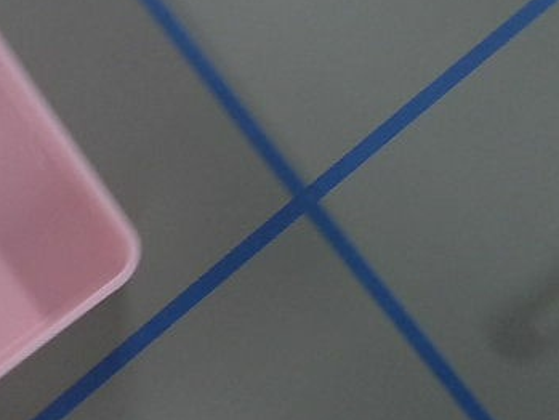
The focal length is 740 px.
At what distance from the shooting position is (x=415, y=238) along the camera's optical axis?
1.395 ft

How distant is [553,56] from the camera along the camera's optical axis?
444mm

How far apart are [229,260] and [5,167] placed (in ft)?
0.428

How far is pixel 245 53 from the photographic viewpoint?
41.7 cm

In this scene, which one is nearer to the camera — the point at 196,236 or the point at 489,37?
the point at 196,236

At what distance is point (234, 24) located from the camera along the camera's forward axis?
417 mm

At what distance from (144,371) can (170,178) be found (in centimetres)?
10.5

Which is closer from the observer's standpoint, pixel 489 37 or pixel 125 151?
pixel 125 151

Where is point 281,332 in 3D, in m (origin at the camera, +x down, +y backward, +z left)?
(0.067, -0.411, -0.001)

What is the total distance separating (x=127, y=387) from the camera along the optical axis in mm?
397

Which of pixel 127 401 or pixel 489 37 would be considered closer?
pixel 127 401

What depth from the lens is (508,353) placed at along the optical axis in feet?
1.408

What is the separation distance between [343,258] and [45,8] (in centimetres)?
21.5

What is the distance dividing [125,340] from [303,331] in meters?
0.097

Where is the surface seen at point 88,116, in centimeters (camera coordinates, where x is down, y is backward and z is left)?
(-5.1, -40.2, 10.4)

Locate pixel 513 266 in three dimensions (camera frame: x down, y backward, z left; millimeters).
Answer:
(32, -433, -133)

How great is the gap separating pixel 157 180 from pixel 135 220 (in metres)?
0.025

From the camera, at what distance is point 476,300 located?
1.405ft

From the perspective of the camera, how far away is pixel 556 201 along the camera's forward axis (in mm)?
439

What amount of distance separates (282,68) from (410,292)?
5.71 inches

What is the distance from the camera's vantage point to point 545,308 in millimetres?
434
